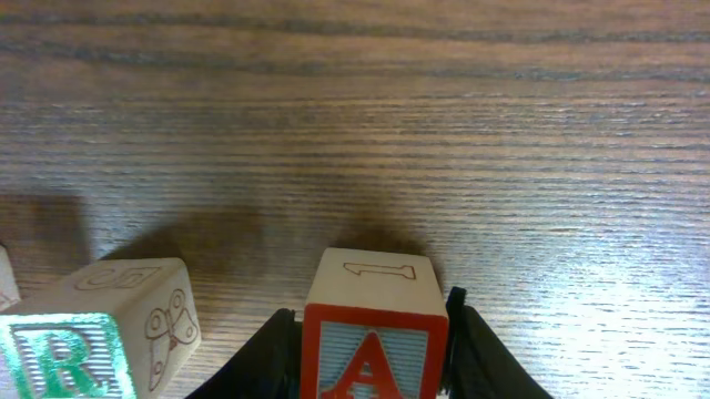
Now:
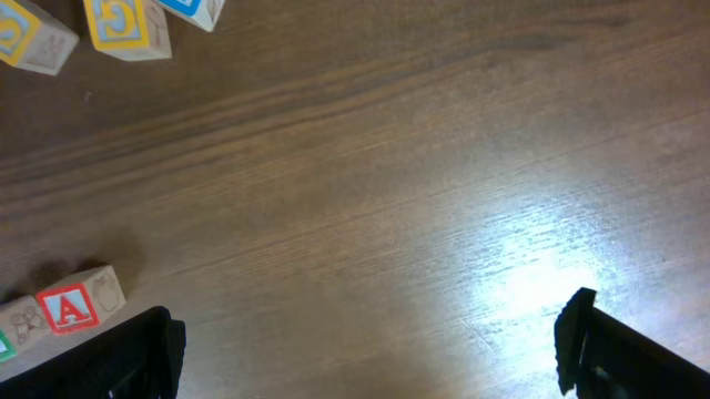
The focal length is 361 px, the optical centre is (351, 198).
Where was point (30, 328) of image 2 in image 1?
[172, 345]
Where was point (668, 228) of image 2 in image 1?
out of view
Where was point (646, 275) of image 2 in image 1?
out of view
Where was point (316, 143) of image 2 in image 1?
out of view
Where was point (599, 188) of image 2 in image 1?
out of view
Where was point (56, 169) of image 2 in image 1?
out of view
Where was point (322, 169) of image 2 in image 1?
out of view
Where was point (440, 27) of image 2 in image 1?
out of view
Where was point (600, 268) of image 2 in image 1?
out of view
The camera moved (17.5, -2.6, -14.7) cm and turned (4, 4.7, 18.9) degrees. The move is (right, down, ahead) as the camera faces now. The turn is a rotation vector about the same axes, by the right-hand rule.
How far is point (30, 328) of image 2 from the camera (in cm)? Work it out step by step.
In image 1: (172, 345)
Lens distortion: small
Corrected for the turn = (172, 345) rotated by (-4, -4.7, -18.9) degrees = (194, 442)
Parallax in x = 194 - 30 = 164 px
Pixels from centre = 194 - 351 = -157 px
Depth = (focal length * move right - pixels from centre * move ahead) / parallax = (361 * 17.5 - (-157) * (-14.7)) / 164 = (6317.5 - 2307.9) / 164 = 4009.6 / 164 = 24.4 cm
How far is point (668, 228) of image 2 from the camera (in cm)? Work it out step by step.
In image 1: out of view, so can't triangulate
Estimated depth ≈ 27.8 cm
